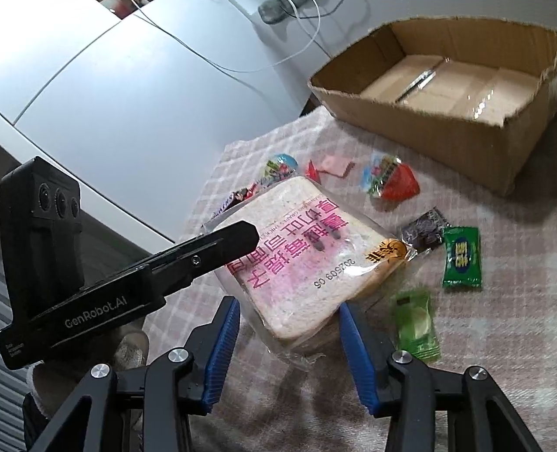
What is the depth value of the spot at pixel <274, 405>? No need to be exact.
~16 centimetres
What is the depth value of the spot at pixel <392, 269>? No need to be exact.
~12 centimetres
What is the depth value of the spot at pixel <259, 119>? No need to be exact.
~62 centimetres
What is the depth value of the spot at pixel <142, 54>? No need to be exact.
~41 centimetres
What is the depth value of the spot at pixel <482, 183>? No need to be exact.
~14 centimetres
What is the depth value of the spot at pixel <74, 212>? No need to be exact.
~16 centimetres
